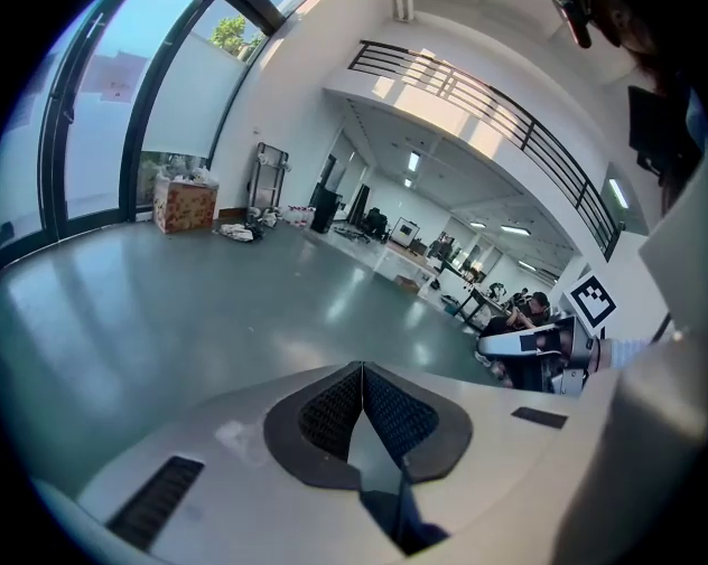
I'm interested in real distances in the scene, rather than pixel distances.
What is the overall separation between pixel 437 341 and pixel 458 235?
6698 millimetres

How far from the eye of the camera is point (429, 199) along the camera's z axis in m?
6.35

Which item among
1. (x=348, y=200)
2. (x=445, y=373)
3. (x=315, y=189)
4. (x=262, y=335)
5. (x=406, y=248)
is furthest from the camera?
(x=348, y=200)

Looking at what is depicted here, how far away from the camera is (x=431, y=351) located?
1.50 m

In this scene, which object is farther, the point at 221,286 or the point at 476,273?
the point at 476,273

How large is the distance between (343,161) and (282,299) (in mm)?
4919

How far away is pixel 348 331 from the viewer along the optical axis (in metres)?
1.29

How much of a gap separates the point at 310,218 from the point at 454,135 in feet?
10.79

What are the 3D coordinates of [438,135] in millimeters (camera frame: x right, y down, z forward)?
(1426, -2501, 2123)

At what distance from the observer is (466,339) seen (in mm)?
2053

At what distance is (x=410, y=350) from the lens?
139.0cm

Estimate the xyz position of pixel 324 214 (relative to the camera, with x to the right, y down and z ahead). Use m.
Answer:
(-0.728, -1.666, 3.912)

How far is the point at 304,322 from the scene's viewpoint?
116.4cm

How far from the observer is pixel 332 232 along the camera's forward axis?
469.5 cm

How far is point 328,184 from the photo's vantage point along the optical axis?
4503 mm

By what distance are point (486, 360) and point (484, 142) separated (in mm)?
2922

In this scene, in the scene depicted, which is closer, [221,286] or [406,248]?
[221,286]

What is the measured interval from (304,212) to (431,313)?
322.8 centimetres

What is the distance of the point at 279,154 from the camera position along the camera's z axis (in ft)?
6.72

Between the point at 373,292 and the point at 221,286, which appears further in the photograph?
the point at 373,292

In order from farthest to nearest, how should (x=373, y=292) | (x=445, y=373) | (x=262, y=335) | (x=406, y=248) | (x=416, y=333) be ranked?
1. (x=406, y=248)
2. (x=373, y=292)
3. (x=416, y=333)
4. (x=445, y=373)
5. (x=262, y=335)

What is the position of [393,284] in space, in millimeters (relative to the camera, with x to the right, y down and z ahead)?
(618, 36, 2578)

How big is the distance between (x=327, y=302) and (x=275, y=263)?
696mm
